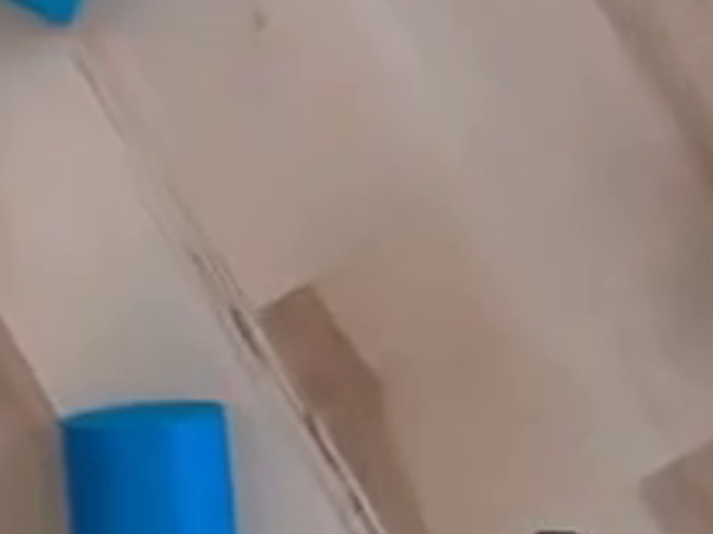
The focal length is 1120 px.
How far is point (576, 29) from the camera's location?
21.3 cm

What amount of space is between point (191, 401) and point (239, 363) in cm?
1.2

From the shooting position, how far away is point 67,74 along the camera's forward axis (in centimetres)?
21.7

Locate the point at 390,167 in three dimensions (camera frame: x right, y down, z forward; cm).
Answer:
(0.6, -1.8, 21.5)

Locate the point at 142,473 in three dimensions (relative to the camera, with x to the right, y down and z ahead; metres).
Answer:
(-0.037, 0.036, 0.188)

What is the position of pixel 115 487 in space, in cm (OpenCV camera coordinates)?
(-4.2, 3.8, 18.9)

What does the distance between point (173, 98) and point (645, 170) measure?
0.088 m

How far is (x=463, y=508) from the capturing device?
0.708 feet

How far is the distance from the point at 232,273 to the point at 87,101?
1.73 inches

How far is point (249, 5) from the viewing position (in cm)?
21.5

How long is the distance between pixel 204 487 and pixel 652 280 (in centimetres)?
9.0

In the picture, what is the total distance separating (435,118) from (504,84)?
0.045 feet

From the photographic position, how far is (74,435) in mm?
194

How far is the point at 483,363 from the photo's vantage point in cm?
21.5

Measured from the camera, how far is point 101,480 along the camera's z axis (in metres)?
0.190

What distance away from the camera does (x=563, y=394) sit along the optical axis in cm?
21.4

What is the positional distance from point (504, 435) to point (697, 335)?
3.9cm

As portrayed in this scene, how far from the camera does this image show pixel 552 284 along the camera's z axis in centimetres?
21.4
